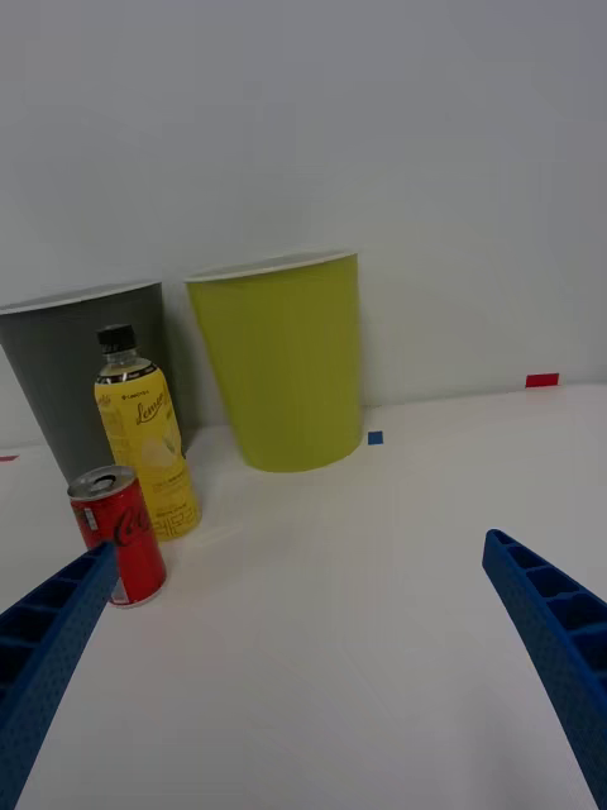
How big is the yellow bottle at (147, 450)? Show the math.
True size: about 20.9 cm
Edge pixels: (111, 326), (174, 538)
Apparent size = sqrt((174 - 111)^2 + (538 - 326)^2) = 221 px
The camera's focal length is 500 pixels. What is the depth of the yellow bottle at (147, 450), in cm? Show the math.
Depth = focal length * true size / apparent size = 500 * 20.9 / 221 = 47.3 cm
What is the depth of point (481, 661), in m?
0.306
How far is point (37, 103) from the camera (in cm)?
60.3
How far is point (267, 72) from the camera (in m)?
0.567
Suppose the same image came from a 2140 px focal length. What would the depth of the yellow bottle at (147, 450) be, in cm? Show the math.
Depth = focal length * true size / apparent size = 2140 * 20.9 / 221 = 202.4 cm
